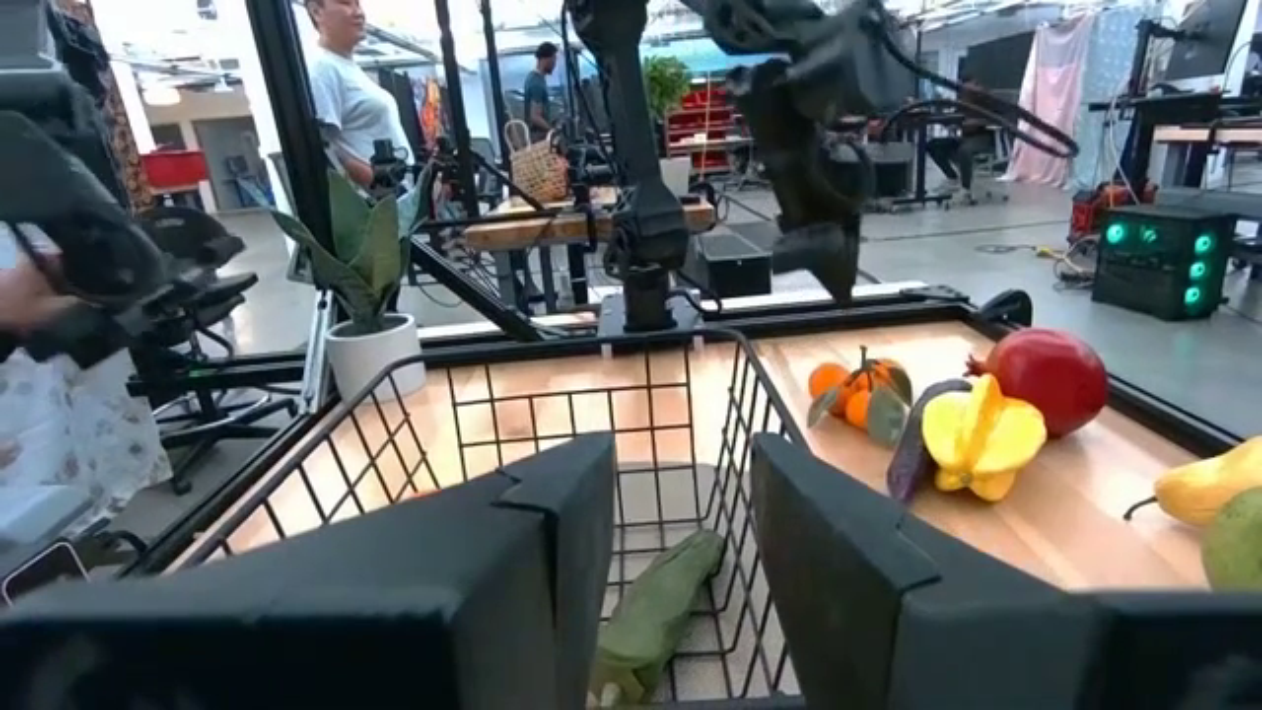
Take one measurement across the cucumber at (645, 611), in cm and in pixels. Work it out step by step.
Actual span ≈ 3.5 cm
Opposite edges: (622, 599), (683, 632)
Apparent span = sqrt((683 - 622)^2 + (632 - 599)^2) = 69 px
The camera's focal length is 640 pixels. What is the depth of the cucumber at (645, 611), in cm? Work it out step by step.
Distance = focal length * actual span / apparent span = 640 * 3.5 / 69 = 32.5 cm
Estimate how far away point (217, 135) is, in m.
3.396
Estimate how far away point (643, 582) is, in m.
0.345
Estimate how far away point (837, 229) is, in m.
0.524
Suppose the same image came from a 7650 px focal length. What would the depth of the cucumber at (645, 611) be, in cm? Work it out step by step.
Distance = focal length * actual span / apparent span = 7650 * 3.5 / 69 = 388.0 cm
